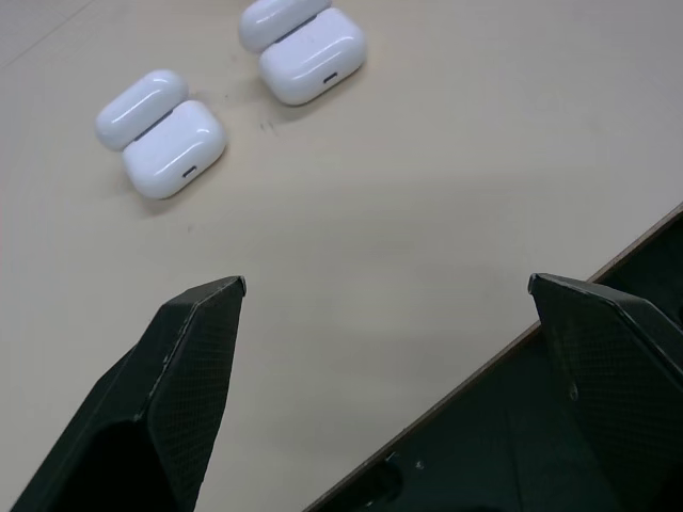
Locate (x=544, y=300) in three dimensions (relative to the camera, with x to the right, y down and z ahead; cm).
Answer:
(4.7, 0.9, 9.6)

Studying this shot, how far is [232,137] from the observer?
0.734ft

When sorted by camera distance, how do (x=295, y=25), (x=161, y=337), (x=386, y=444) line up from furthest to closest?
(x=295, y=25) → (x=386, y=444) → (x=161, y=337)

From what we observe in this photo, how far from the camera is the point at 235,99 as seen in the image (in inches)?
9.30

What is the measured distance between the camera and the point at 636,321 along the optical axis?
68 mm

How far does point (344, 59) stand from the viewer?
197 millimetres

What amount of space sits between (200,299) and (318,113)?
0.513 ft

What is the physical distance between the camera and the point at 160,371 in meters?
0.061

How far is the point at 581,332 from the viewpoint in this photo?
0.081m

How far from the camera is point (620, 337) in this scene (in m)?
0.069

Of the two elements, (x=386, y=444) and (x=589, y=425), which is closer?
(x=589, y=425)

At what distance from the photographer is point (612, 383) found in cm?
7.1

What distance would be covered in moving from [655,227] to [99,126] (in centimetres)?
24.9

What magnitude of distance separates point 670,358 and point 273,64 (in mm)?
201

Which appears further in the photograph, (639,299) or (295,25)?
(295,25)

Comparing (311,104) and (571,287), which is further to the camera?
(311,104)

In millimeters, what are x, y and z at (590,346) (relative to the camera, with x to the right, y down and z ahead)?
(46, 16, 77)

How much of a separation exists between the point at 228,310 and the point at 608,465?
77mm

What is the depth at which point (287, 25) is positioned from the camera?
0.673ft

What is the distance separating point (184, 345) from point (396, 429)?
9.2cm

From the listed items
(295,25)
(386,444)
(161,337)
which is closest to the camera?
(161,337)

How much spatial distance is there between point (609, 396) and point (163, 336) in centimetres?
7.5

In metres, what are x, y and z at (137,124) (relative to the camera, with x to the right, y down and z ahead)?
(-0.103, -0.069, 0.214)
